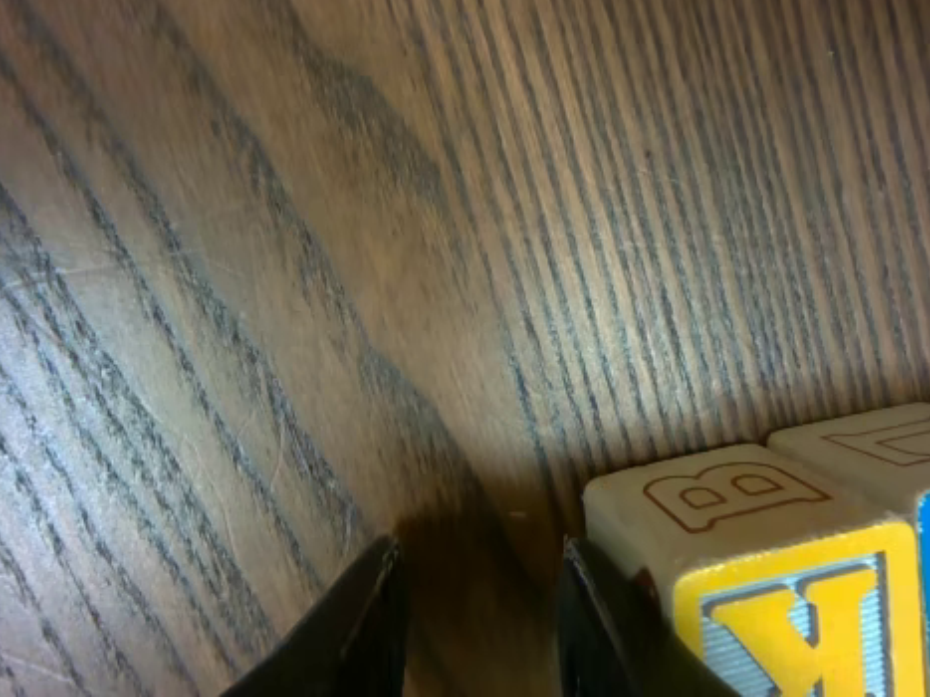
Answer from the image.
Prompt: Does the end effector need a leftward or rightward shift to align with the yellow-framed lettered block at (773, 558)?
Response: right

